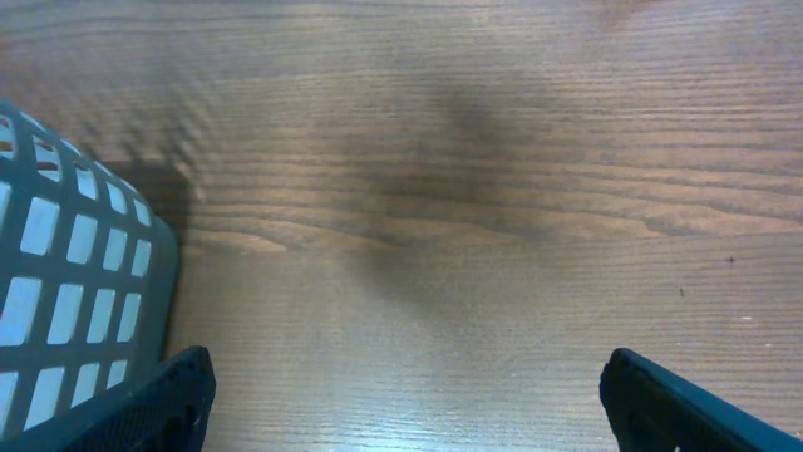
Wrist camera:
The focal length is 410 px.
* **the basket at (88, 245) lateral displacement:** 5.9 in to the left
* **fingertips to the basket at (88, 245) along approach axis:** 3.8 in
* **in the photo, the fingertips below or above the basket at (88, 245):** below
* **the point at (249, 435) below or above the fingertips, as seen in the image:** below
